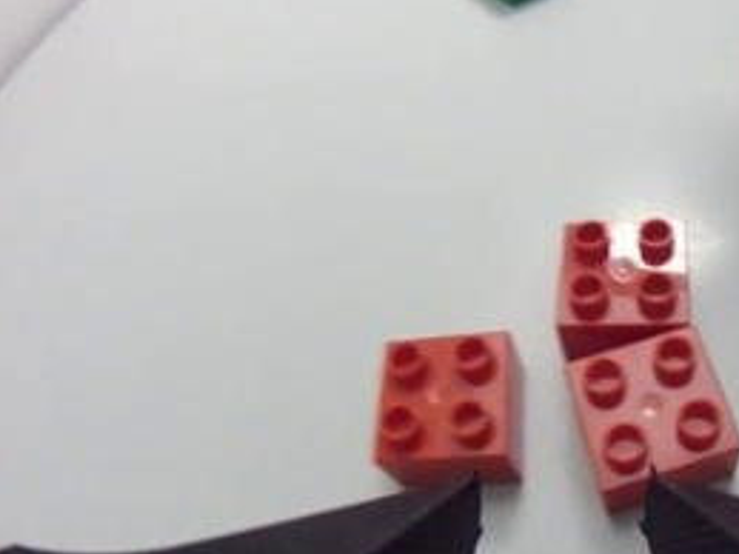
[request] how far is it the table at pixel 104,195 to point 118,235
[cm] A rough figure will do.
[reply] around 4 cm
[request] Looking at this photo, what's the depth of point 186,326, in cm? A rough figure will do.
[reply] around 22 cm
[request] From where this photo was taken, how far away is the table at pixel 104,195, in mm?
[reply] around 299 mm
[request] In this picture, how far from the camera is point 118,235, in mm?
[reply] around 272 mm
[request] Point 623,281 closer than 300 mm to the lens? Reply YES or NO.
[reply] YES
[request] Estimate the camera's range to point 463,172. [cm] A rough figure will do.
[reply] around 21 cm
